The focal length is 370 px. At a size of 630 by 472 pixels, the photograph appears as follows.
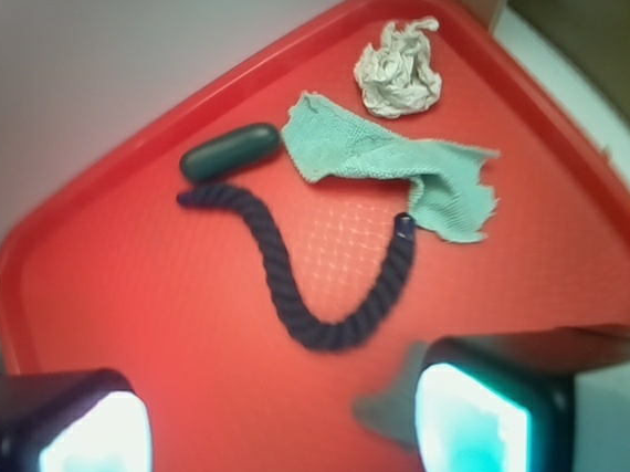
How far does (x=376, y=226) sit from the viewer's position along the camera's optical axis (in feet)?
0.735

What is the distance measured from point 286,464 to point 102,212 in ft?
0.678

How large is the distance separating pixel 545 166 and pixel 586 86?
3.05 inches

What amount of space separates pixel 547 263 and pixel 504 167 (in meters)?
0.062

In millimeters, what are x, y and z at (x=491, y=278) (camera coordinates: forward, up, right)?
(211, -24, 100)

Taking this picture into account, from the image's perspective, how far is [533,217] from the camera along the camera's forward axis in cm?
21.7

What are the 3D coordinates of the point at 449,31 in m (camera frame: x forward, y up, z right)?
(0.250, 0.140, 0.093)

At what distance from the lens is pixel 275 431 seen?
20.5 centimetres

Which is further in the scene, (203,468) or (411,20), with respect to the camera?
(411,20)

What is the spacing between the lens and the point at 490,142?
0.230 meters

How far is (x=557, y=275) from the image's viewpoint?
20.8 centimetres

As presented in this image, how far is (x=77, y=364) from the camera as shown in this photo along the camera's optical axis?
227 mm

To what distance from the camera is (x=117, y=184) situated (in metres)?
0.251

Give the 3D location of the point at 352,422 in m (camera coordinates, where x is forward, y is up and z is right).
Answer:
(0.201, -0.105, 0.021)

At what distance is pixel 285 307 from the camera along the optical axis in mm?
211

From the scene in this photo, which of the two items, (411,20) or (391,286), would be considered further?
(411,20)

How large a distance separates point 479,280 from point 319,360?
0.102 meters

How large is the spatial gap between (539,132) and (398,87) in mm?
90

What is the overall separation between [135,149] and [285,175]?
4.37 inches

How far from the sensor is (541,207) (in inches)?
8.57
